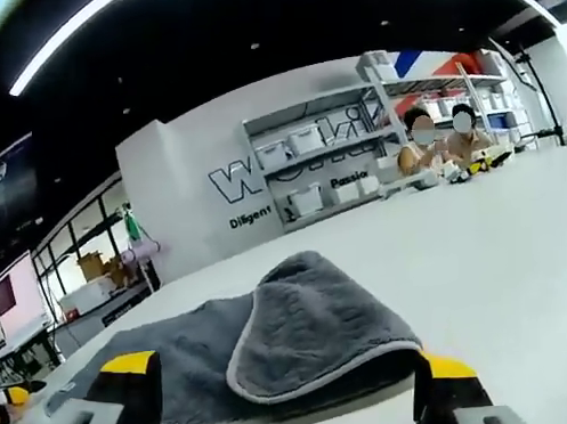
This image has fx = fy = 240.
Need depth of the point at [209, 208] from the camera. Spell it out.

Two hundred seventy-nine centimetres.

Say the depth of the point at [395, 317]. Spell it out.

Seventeen centimetres.

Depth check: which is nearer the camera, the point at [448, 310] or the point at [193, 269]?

The point at [448, 310].

